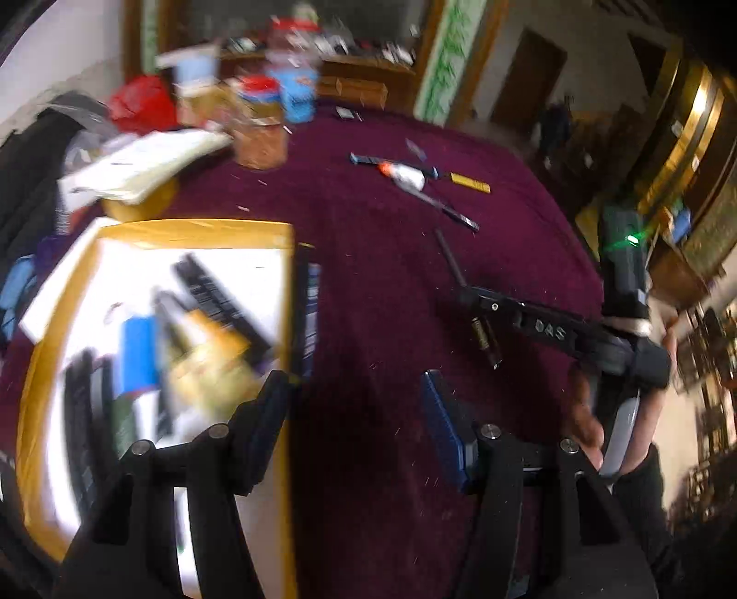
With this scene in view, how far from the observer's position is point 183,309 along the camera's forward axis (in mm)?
222

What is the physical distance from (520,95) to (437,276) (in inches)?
190.75

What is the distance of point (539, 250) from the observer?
1.301ft

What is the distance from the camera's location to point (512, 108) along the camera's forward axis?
3.199m

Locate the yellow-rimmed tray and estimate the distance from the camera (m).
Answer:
(152, 229), 0.231 m

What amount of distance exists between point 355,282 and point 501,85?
15.819 ft

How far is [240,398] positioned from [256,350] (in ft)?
0.131

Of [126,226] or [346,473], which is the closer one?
[346,473]

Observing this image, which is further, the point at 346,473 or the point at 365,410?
the point at 365,410

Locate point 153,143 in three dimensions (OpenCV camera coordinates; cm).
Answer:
(-31.9, -25.2, 31.1)

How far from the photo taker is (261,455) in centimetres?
7.6

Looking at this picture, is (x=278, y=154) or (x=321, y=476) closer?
(x=321, y=476)

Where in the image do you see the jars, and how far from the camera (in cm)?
(258,125), 31.3 cm

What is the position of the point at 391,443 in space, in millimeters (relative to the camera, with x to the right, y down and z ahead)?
(28, 108, 199)

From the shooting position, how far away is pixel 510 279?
0.336 meters

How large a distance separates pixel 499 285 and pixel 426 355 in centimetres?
15.3

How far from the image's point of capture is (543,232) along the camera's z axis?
0.437 m

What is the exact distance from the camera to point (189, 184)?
0.333 meters

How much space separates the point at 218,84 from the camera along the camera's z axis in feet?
1.089
